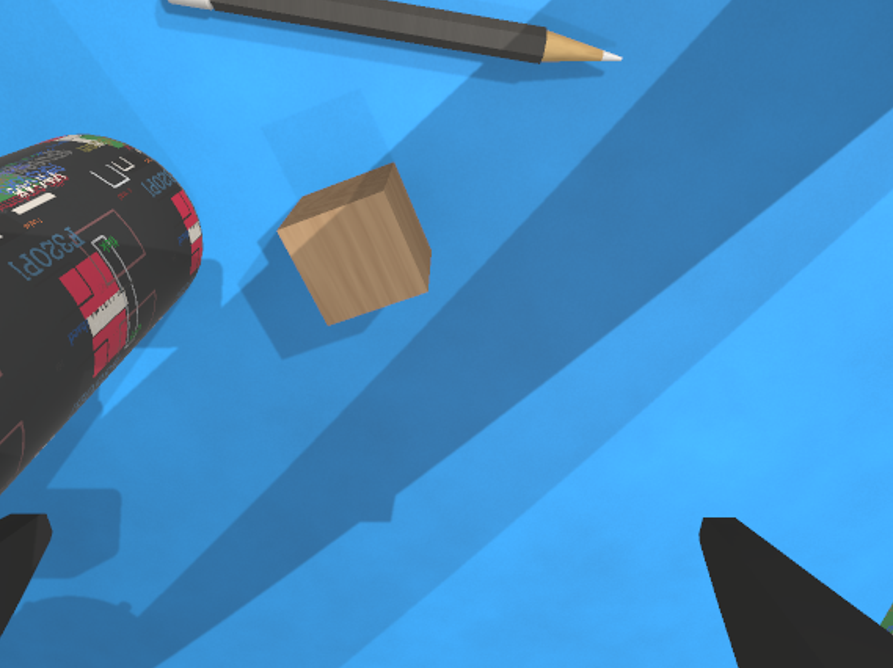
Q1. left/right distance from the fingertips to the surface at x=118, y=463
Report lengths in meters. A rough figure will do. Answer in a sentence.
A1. The left/right displacement of the surface at x=118, y=463 relative to the tool tip is 0.11 meters left.

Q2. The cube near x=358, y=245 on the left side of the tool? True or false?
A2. true

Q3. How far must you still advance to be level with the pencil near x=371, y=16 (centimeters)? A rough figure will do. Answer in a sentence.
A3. The approach-axis offset between the TCP and the pencil near x=371, y=16 is 10 centimeters.

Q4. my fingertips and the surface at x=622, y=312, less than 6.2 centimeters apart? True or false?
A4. false

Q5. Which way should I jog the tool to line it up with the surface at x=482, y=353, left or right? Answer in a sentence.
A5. The side of the gripper that the surface at x=482, y=353 is on is the right.

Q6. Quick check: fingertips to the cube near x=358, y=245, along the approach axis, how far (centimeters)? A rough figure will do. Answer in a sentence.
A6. Depth-wise, along the approach, the cube near x=358, y=245 lies in front of the fingers by 8 centimeters.

